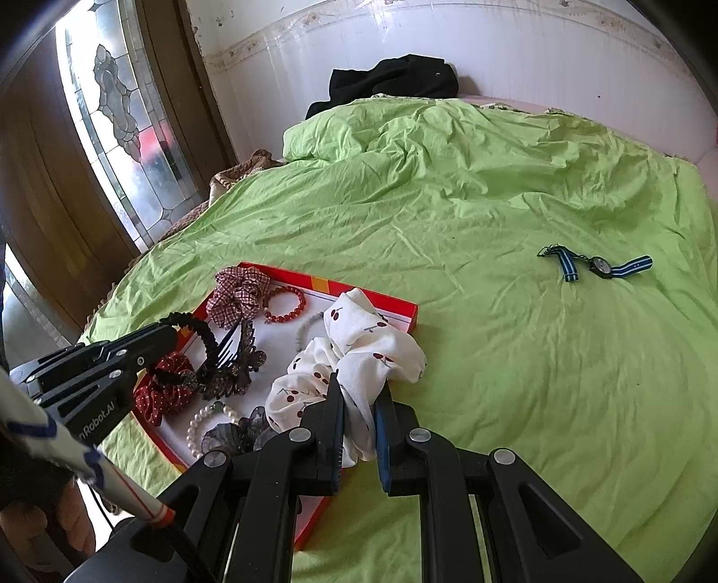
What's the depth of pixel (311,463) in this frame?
~7.0 centimetres.
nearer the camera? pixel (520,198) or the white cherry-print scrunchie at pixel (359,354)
The white cherry-print scrunchie at pixel (359,354).
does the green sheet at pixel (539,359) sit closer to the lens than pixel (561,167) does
Yes.
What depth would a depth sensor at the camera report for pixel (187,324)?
~16.4 centimetres.
